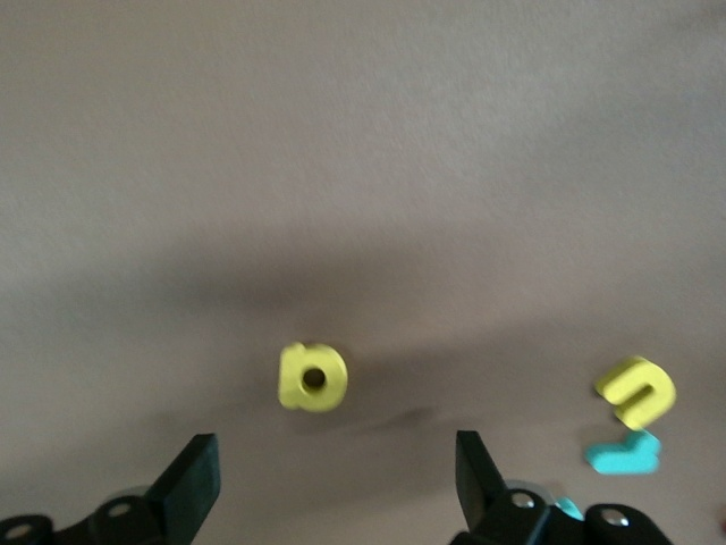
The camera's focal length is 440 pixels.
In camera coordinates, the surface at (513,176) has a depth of 162 millimetres.
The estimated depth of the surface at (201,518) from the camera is 136 millimetres.
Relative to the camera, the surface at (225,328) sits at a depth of 172 millimetres.
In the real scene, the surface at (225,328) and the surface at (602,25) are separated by 177 millimetres, point to point.
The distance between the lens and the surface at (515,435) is 181 millimetres.
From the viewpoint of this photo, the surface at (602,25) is 153 millimetres away.
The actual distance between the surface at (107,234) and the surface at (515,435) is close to 180 millimetres.
